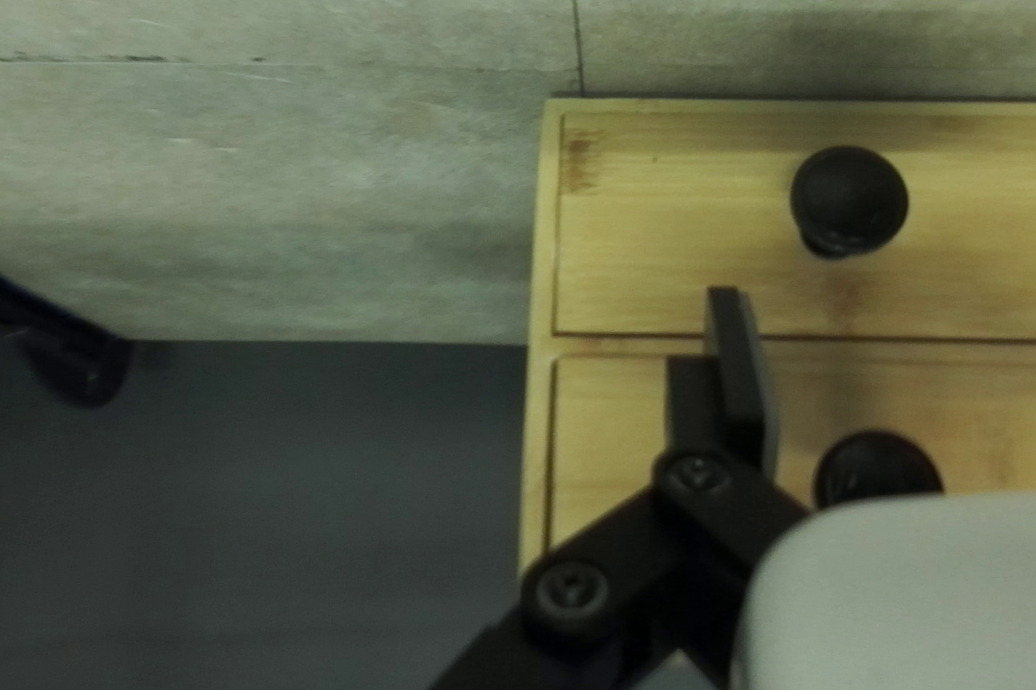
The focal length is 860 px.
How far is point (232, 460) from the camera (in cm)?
55.0
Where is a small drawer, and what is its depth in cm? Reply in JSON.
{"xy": [677, 226], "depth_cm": 24.0}
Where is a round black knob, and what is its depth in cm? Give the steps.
Position in the image: (847, 183)
Edge pixels: (792, 213), (904, 185)
Span in the image = sqrt((904 - 792)**2 + (213 - 185)**2) = 115 px
Actual span ~ 3.0 cm
Distance from the camera = focal length * actual span / span in the image = 860 * 3.0 / 115 = 22.4 cm
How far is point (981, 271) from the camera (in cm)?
23.6
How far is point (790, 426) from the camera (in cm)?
21.8
